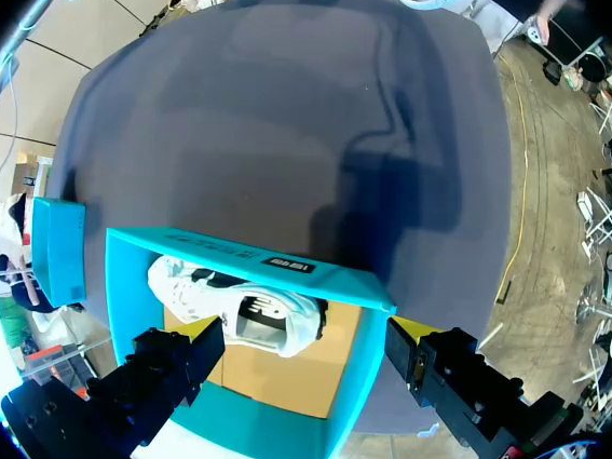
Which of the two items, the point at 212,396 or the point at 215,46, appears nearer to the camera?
the point at 212,396

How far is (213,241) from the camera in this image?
31.4cm

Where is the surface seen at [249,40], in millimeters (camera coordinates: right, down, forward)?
(-118, -400, 349)

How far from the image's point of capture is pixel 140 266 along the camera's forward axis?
30.5 centimetres

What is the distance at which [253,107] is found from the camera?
34.4cm

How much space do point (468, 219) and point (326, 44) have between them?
0.393m

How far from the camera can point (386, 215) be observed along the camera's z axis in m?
0.309

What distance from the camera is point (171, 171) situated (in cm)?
37.1

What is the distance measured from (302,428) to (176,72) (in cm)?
78.2

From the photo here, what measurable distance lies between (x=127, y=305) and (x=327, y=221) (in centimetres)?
35.2

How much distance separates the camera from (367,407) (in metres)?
0.304

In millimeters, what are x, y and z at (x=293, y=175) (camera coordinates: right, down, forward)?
(-19, -80, 331)

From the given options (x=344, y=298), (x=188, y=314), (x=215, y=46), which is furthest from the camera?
(x=215, y=46)

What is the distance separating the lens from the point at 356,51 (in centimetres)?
31.3

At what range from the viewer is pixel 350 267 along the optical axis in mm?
317

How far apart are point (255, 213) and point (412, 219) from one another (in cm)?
23.3

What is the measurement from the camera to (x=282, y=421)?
11.58 inches

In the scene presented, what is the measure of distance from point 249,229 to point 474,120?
42.5cm

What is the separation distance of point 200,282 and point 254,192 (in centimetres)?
15.6

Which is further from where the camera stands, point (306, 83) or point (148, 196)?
point (148, 196)

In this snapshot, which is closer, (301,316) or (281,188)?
(301,316)

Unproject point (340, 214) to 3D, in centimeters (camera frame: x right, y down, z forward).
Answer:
(4.9, -2.1, 32.0)

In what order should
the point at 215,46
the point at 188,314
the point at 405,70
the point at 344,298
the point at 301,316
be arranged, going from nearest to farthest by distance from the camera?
the point at 344,298, the point at 301,316, the point at 188,314, the point at 405,70, the point at 215,46
